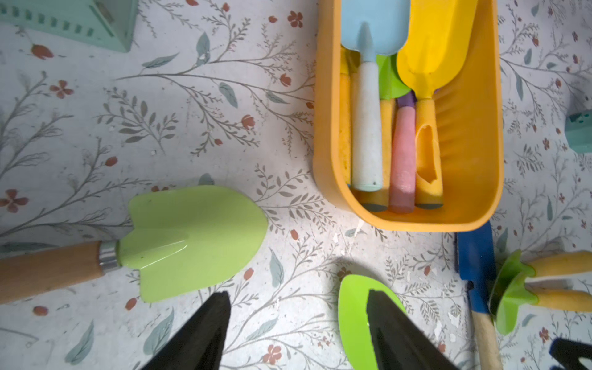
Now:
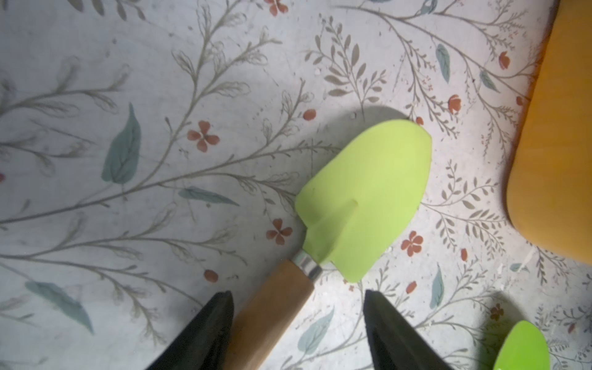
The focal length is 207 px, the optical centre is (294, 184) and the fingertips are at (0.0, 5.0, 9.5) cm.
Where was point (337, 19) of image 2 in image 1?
[120, 88]
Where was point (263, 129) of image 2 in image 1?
[69, 182]
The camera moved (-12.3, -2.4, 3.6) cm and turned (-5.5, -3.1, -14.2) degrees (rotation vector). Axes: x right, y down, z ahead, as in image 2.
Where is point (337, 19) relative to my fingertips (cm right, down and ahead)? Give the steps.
Match in image 1: (120, 88)
Lens distortion: small
Without the rotation = (120, 88) rotated by (5.5, 3.1, 14.2) degrees = (160, 27)
Shift in x = 160 - 337 = -177 px
Pixels from centre = 160 - 294 = -134 px
Depth = (focal length × move right - pixels from centre × move ahead) / shift = (207 × (-12.3) - (-134) × 3.6) / (-177) = (-2546.1 - (-482.4)) / (-177) = -2063.7 / (-177) = 11.7 cm
Right of the camera ≈ 2.4 cm
Down from the camera ≈ -8.8 cm
Offset = (right, down, depth) - fingertips = (2.4, -8.8, 11.7) - (0.0, 5.0, 9.5) = (2.4, -13.8, 2.2) cm
Would closing now pinch that exact spot? no
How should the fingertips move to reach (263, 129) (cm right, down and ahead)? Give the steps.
Match in image 1: (69, 182)
Lens distortion: small
Without the rotation = (69, 182) rotated by (5.5, 3.1, 14.2) degrees = (98, 111)
Shift in x = 98 - 263 = -165 px
Pixels from centre = 98 - 294 = -196 px
Depth = (focal length × move right - pixels from centre × move ahead) / shift = (207 × (-12.3) - (-196) × 3.6) / (-165) = (-2546.1 - (-705.6)) / (-165) = -1840.5 / (-165) = 11.2 cm
Right of the camera ≈ -1.7 cm
Down from the camera ≈ -2.8 cm
Offset = (right, down, depth) - fingertips = (-1.7, -2.8, 11.2) - (0.0, 5.0, 9.5) = (-1.7, -7.8, 1.7) cm
Would closing now pinch that exact spot? no
